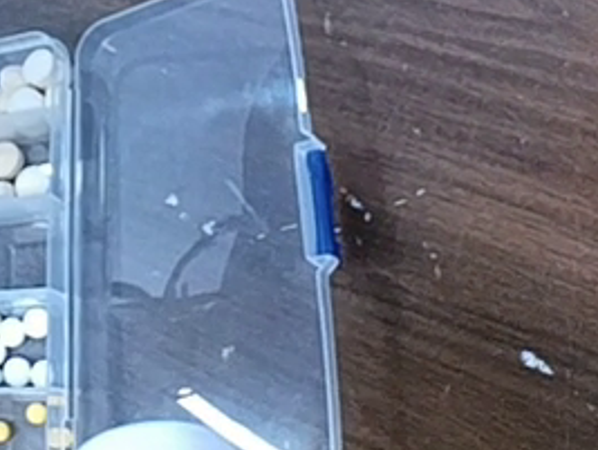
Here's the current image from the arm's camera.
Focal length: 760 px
<question>I need to know if the spot at pixel (310, 169) is closer than 10cm to the camera.
a) Yes b) No</question>
<answer>b</answer>
<question>In this picture, how far from the camera is the spot at pixel (119, 36)?
a) 44.3cm b) 21.9cm</question>
<answer>b</answer>
<question>Camera-to-spot at pixel (516, 186) range?
a) 19.2cm b) 37.7cm</question>
<answer>a</answer>
<question>How far apart, point to point, are the spot at pixel (516, 186) and the spot at pixel (119, 36)?
a) 6.0cm b) 12.3cm c) 25.4cm</question>
<answer>b</answer>
<question>How far are the spot at pixel (70, 207) and the spot at pixel (451, 225) from each other?
a) 17.7cm b) 9.9cm</question>
<answer>b</answer>
<question>Report the point-to-point distance between the spot at pixel (440, 164) and the spot at pixel (310, 169).
a) 2.2cm b) 4.2cm</question>
<answer>b</answer>
<question>What is the distance between the camera and the spot at pixel (23, 366)?
a) 4.9cm b) 12.2cm c) 7.7cm d) 19.4cm</question>
<answer>d</answer>
